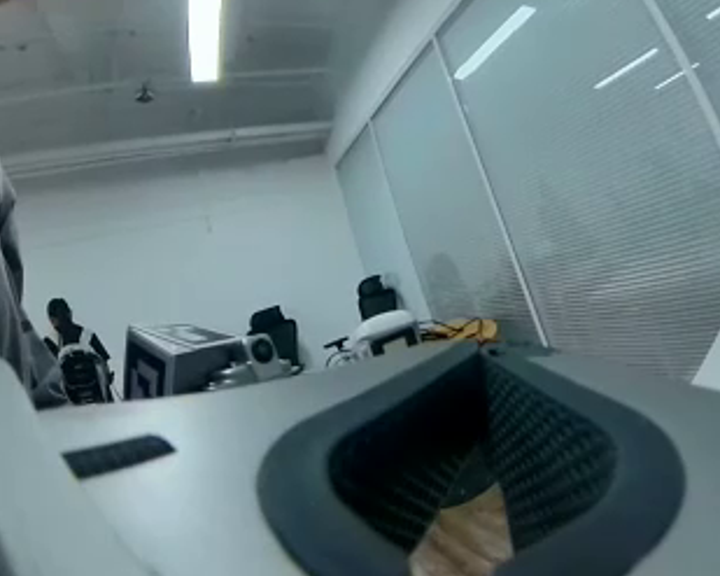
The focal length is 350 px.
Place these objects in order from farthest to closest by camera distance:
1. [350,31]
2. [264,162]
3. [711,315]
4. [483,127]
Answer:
[264,162], [350,31], [483,127], [711,315]

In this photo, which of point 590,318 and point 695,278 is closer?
point 695,278

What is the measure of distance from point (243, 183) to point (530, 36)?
305.7 cm

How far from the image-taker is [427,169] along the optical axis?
205.6cm

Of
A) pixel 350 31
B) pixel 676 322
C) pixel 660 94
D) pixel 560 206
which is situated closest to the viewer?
pixel 660 94

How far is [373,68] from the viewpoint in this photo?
2249 mm

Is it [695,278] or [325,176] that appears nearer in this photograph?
[695,278]

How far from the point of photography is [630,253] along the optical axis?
1039 millimetres

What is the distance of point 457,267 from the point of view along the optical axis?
6.865 feet

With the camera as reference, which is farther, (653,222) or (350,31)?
(350,31)

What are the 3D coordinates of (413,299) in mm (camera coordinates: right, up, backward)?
(405, -97, -2796)

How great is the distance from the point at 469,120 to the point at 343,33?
1.81m

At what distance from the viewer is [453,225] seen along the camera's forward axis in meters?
1.99

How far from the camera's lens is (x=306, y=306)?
353.4cm

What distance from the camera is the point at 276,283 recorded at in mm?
3506

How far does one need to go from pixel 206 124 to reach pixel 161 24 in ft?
3.60

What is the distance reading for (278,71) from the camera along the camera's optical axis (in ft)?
9.71

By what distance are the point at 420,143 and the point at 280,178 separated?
192.0 cm

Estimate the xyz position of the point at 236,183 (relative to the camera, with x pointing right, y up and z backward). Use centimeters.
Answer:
(-125.4, 96.1, -348.6)

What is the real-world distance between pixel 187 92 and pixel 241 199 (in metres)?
1.13

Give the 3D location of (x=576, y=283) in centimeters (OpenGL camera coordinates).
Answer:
(89.3, -2.9, -132.6)

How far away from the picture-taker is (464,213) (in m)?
1.86

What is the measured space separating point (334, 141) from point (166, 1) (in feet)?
6.42
